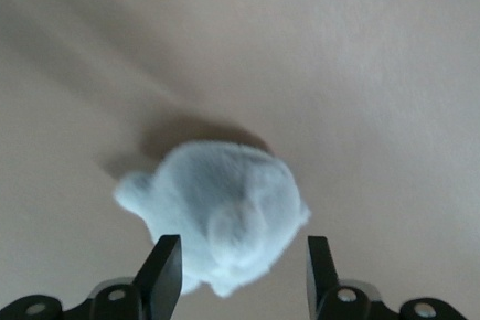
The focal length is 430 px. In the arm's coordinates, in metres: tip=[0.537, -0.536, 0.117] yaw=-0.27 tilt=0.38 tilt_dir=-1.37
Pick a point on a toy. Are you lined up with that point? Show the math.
Toy: at (223, 213)
Spot straight below the gripper: (226, 181)
Error right in the picture ≈ -0.004 m
Error up in the picture ≈ -0.008 m
Picture right, in the arm's axes = (cos(yaw), sin(yaw)) = (cos(-0.27), sin(-0.27)) = (0.964, -0.267)
Picture up, in the arm's axes = (-sin(yaw), cos(yaw)) = (0.267, 0.964)
Move = error right * picture right + error up * picture up = -0.004 * (0.964, -0.267) + (-0.008) * (0.267, 0.964) = (-0.006, -0.007) m
Target = tip + move = (0.537, -0.536) + (-0.006, -0.007) = (0.531, -0.543) m
Length of the move = sqrt((-0.006)^2 + (-0.007)^2) = 0.009 m
Lined up (within 0.02 m)? 0.009 < 0.02, so yes
